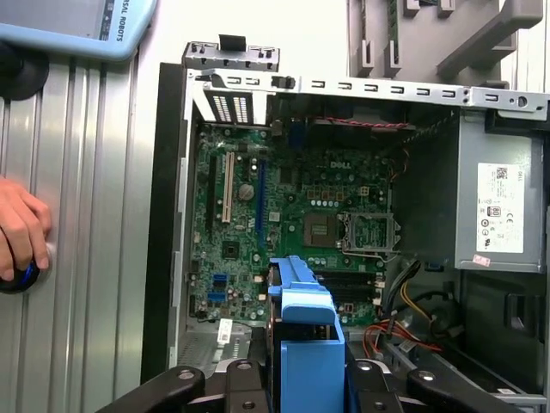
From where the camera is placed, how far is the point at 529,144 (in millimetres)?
299

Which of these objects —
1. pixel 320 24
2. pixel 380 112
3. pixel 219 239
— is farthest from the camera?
pixel 320 24

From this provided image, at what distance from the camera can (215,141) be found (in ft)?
1.41

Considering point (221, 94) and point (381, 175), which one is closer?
point (221, 94)

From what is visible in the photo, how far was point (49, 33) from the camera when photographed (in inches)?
16.08

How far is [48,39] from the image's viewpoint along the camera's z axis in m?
0.41

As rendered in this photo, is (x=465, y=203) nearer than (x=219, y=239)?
Yes

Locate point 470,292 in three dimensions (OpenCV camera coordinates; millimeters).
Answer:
(247, 102, 425)

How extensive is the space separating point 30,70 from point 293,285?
48.6cm

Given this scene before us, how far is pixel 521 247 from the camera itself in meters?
0.29

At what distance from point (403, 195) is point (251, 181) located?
0.613 ft

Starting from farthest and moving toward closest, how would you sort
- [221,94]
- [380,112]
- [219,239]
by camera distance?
[219,239]
[221,94]
[380,112]

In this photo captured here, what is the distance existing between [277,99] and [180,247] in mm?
170

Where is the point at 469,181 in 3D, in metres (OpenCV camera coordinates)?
(0.171, -0.026, 0.297)

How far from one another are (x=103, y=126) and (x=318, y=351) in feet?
1.44

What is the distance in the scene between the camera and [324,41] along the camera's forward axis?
1.495ft

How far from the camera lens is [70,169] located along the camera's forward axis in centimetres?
43.8

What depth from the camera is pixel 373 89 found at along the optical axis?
0.915 ft

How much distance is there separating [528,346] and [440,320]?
11.8 cm

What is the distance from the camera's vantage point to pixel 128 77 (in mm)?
445

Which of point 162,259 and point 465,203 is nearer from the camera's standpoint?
point 162,259

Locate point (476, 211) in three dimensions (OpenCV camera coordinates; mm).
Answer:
(177, 0, 296)

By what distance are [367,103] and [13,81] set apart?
17.46 inches
